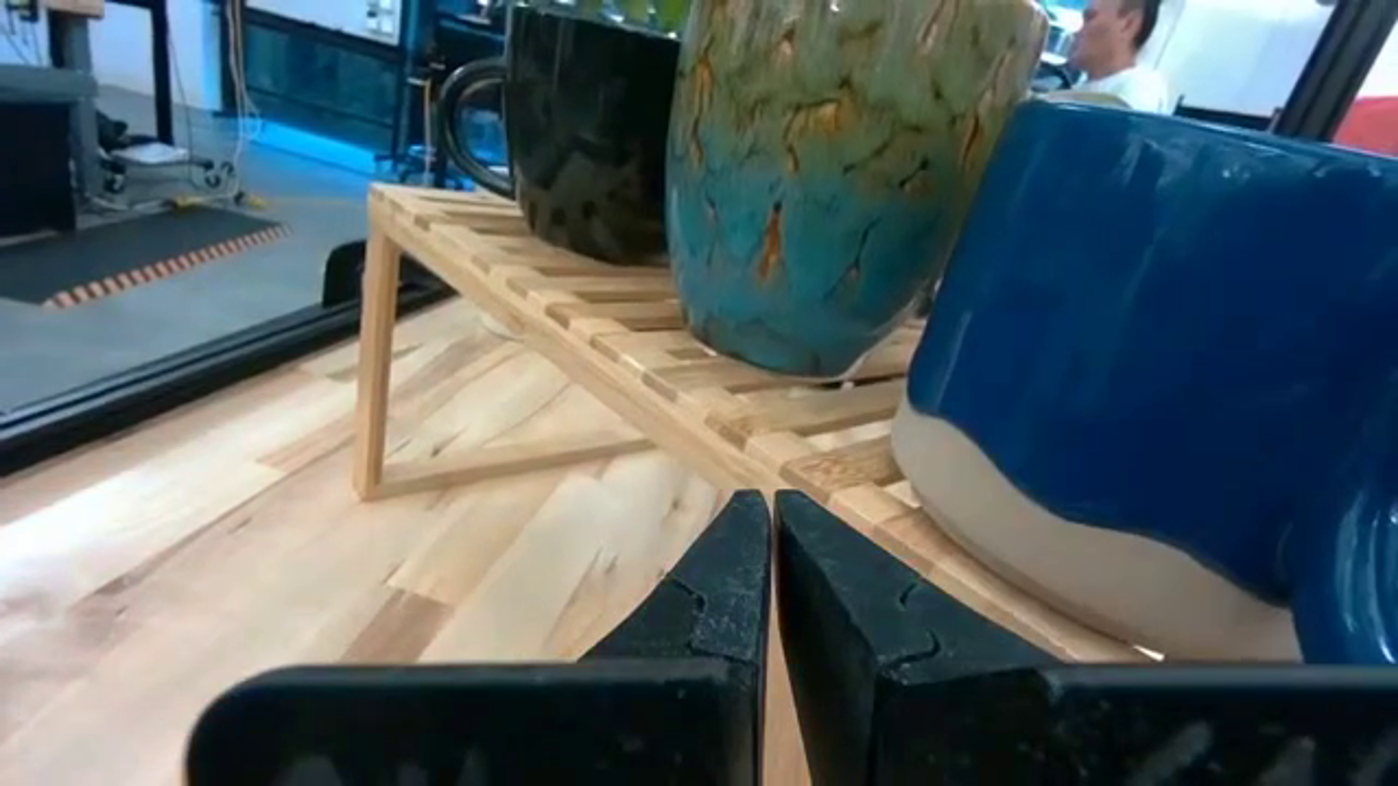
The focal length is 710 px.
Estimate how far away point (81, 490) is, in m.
0.34
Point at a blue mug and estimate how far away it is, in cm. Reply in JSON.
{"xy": [1143, 274], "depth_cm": 13.1}
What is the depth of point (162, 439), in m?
0.40
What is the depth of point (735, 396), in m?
0.21
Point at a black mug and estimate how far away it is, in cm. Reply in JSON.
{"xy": [584, 68], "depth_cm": 26.7}
